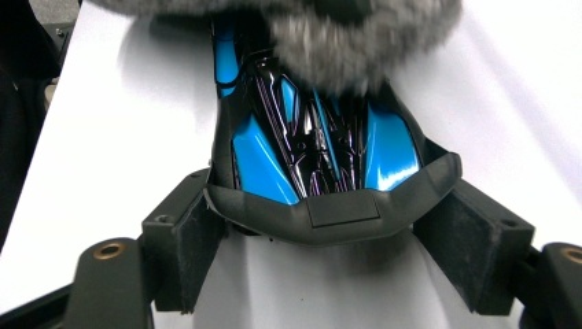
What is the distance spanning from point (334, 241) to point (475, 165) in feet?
0.294

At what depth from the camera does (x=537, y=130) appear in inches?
5.09

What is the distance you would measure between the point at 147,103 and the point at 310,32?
0.299ft

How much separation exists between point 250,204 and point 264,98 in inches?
1.36

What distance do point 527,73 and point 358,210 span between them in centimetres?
14.4

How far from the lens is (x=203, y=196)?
0.231 ft

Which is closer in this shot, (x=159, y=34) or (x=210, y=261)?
(x=210, y=261)

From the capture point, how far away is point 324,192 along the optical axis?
0.236 feet

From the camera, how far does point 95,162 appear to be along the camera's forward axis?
0.117 m

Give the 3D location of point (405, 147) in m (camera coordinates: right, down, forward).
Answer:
(0.030, -0.004, 0.077)

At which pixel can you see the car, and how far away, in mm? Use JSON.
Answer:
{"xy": [316, 147], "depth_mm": 78}

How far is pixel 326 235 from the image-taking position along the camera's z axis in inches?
2.43

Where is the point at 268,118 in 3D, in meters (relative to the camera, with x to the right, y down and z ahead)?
(-0.006, -0.013, 0.082)

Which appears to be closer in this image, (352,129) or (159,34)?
(352,129)

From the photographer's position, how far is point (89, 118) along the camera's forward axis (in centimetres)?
12.8

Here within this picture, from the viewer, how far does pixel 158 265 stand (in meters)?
0.061

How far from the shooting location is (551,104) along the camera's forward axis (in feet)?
0.451

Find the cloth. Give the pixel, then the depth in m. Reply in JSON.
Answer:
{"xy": [343, 41], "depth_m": 0.073}

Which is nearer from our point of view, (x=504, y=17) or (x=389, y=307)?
(x=389, y=307)
